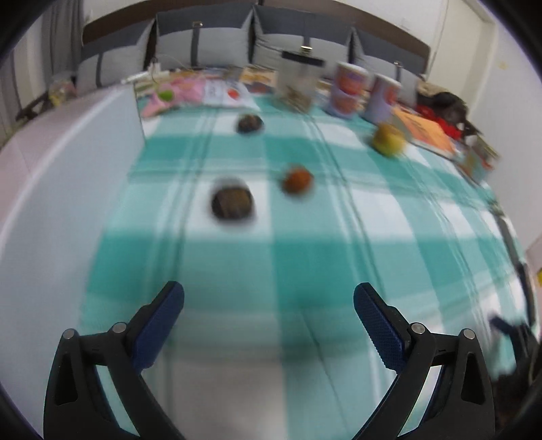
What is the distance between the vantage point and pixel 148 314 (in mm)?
73

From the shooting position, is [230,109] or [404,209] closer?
[404,209]

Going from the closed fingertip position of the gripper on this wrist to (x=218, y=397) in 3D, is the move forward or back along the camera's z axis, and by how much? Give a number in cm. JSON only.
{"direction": "back", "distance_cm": 3.0}

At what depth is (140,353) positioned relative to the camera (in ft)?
0.183

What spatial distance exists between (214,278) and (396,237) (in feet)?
0.627

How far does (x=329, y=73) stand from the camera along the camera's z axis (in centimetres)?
94.6

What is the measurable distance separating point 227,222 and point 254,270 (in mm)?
52

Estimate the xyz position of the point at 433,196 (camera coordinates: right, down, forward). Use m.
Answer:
(0.270, -0.046, 0.263)

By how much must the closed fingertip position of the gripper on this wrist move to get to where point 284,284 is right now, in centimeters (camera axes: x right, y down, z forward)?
(1.3, 1.2, 2.7)

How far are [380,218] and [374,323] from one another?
0.534 feet

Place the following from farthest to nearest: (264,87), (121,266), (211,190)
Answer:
1. (264,87)
2. (211,190)
3. (121,266)

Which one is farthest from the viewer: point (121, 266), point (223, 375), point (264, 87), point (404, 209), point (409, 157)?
point (264, 87)

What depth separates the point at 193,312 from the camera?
136 millimetres

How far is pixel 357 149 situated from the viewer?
0.994ft

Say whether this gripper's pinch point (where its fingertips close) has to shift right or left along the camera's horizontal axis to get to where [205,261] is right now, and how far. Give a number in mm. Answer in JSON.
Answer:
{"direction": "left", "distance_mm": 50}

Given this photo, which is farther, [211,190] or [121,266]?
[211,190]

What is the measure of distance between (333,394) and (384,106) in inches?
19.60

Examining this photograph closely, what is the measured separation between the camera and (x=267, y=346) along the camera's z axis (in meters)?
0.127

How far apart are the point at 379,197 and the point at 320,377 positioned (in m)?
0.214

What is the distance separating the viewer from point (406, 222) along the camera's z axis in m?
0.217

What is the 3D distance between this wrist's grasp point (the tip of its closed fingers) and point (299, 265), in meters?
0.046

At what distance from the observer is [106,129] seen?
0.477 feet

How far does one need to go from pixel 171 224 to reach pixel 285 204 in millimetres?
112

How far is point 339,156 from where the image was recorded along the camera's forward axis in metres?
0.280

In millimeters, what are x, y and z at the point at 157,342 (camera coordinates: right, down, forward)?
(-48, 51, 70)

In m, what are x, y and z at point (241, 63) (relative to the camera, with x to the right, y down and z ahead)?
(-0.143, -0.864, 0.876)

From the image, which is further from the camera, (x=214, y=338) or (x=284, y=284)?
(x=284, y=284)
